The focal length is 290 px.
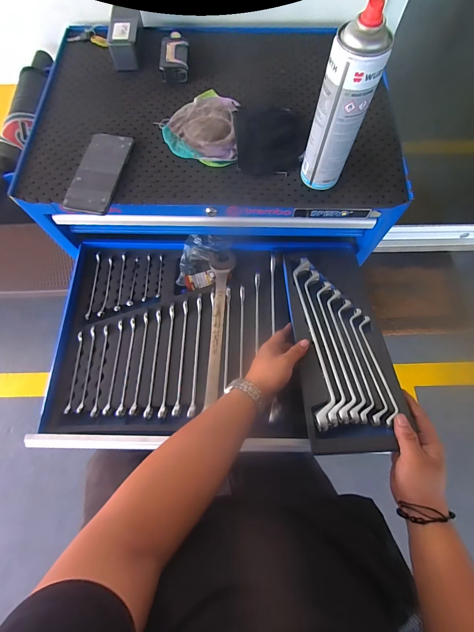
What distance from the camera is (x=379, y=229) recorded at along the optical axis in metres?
0.574

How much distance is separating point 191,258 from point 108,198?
0.652 ft

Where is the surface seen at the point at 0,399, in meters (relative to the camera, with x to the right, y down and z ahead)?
(-1.106, 0.391, 1.357)

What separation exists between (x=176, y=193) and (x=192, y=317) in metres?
0.230

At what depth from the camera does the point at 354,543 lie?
411 mm

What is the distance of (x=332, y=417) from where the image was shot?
42.1 cm

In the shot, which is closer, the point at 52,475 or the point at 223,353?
the point at 223,353

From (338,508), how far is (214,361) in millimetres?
304

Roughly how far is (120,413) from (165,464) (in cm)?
22.8

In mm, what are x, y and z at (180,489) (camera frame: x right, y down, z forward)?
(-63, 195, 326)

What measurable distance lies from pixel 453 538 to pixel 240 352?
0.382 metres

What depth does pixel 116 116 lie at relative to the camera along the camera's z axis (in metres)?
0.547

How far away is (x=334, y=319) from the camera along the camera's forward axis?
1.686 ft

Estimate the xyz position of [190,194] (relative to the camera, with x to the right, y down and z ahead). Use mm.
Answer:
(-78, -203, 486)

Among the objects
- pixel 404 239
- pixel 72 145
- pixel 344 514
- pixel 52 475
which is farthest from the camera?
pixel 404 239

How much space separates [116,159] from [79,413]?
45.3 centimetres

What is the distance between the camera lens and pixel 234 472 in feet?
1.618

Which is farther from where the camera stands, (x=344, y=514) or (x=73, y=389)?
(x=73, y=389)

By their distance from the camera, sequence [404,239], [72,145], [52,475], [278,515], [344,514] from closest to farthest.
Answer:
[278,515] → [344,514] → [72,145] → [52,475] → [404,239]

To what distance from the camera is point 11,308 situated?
1515 mm

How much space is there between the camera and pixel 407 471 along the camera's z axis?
14.56 inches

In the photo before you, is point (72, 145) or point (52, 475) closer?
point (72, 145)

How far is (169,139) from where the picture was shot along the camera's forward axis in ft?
1.702
